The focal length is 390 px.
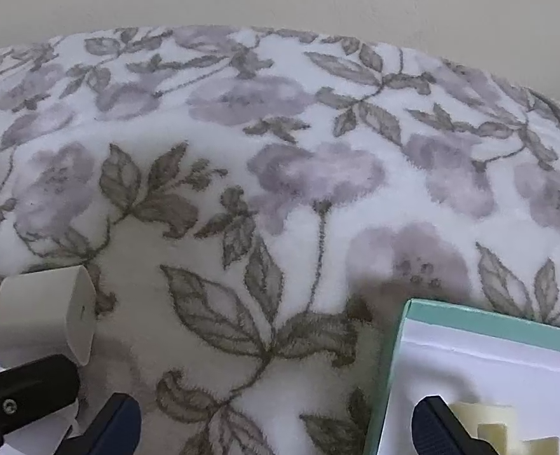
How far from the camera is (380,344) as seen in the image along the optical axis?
0.15 m

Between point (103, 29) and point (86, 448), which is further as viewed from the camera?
point (103, 29)

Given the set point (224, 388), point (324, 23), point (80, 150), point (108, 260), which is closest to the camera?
point (224, 388)

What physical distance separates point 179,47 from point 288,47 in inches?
3.41

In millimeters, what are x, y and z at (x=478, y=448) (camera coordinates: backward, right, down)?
(-73, 48, 51)

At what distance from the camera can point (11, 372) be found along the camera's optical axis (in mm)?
95

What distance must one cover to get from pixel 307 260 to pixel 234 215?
0.04m

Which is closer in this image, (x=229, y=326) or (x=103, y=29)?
(x=229, y=326)

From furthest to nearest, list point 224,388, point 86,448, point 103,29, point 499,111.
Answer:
point 103,29 → point 499,111 → point 224,388 → point 86,448

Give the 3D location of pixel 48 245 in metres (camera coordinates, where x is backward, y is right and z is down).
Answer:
(-0.184, -0.123, 0.006)

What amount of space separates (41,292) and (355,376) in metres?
0.13

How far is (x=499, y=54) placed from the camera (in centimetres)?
27.5

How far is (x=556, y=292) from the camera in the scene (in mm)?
166

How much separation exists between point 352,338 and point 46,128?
0.25m

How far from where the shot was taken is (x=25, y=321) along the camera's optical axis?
12.7 centimetres

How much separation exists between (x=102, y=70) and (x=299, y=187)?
0.668 feet

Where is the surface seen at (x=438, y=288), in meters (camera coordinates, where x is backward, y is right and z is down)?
(-0.168, 0.073, 0.026)

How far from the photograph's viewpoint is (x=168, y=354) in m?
0.15

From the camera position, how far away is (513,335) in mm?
133

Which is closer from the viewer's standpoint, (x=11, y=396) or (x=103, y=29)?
(x=11, y=396)

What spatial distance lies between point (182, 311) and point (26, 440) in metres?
0.09

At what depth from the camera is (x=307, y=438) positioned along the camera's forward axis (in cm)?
13.2

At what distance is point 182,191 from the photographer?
0.20 metres
